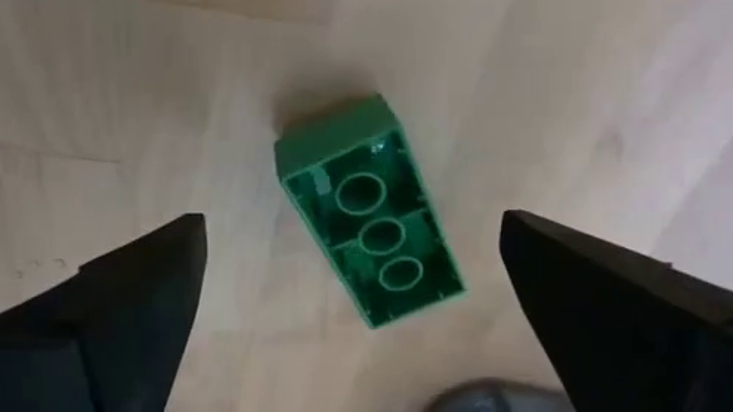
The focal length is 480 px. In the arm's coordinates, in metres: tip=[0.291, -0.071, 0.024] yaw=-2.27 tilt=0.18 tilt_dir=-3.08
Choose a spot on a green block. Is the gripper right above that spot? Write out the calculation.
Green block: pixel (371, 211)
Spot straight below the gripper: (344, 200)
Gap right in the image ≈ 0.007 m
Gap up in the image ≈ -0.003 m
Image right, in the arm's axes = (cos(yaw), sin(yaw)) = (cos(-2.27), sin(-2.27)) = (-0.644, -0.765)
Image up, in the arm's axes = (-sin(yaw), cos(yaw)) = (0.765, -0.644)
Move = gap right · image right + gap up · image up = 0.007 · (-0.644, -0.765) + (-0.003) · (0.765, -0.644) = (-0.007, -0.003) m
New position = tip + move = (0.291, -0.071) + (-0.007, -0.003) = (0.284, -0.074) m
Length of the move = √((-0.007)² + (-0.003)²) = 0.008 m
Lined up (within 0.02 m)? 0.008 < 0.02, so yes
